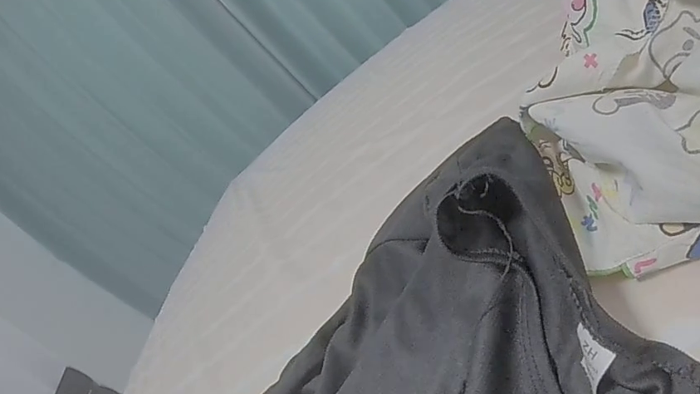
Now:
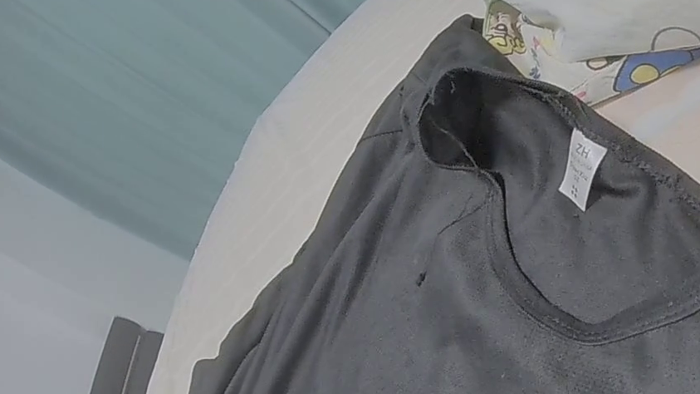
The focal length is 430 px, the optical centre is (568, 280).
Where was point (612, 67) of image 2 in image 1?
[689, 234]
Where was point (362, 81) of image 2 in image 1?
[353, 169]
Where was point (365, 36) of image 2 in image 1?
[355, 114]
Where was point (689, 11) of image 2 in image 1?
out of view
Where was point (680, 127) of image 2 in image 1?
out of view
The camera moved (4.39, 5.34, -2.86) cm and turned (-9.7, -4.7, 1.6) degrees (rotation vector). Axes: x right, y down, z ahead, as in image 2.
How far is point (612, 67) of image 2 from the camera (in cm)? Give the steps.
Match in image 1: (689, 234)
Lens distortion: too large to triangulate
Depth by eye ≈ 19.8 cm
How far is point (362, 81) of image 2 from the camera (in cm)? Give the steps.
Match in image 1: (353, 169)
Lens distortion: too large to triangulate
Depth by eye ≈ 52.2 cm
